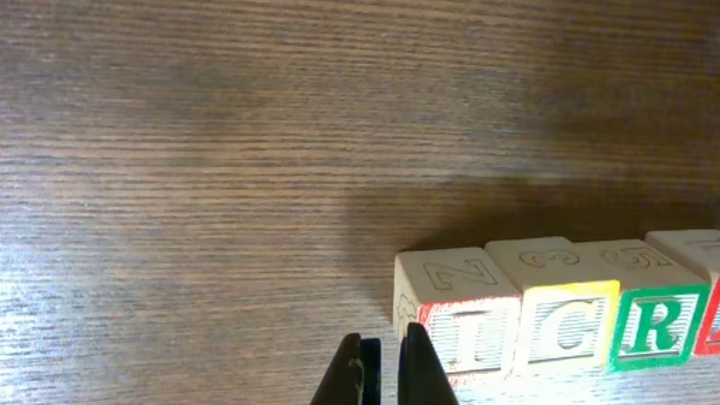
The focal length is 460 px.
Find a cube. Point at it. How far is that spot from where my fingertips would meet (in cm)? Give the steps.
Where the fingertips would meet: at (368, 357), depth ≈ 9.5 cm
Cube: at (567, 288), depth ≈ 12.9 cm
Ahead = object depth - fingertip depth = 12.9 - 9.5 = 3.4 cm
Right of the fingertips ≈ 5.6 cm
Down from the fingertips ≈ -0.7 cm
Total distance = sqrt(ahead^2 + right^2 + down^2) = sqrt(3.4^2 + 5.6^2 + (-0.7)^2) = 6.6 cm
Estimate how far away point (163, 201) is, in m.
0.133
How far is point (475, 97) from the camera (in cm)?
13.8
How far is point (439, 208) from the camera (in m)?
0.148
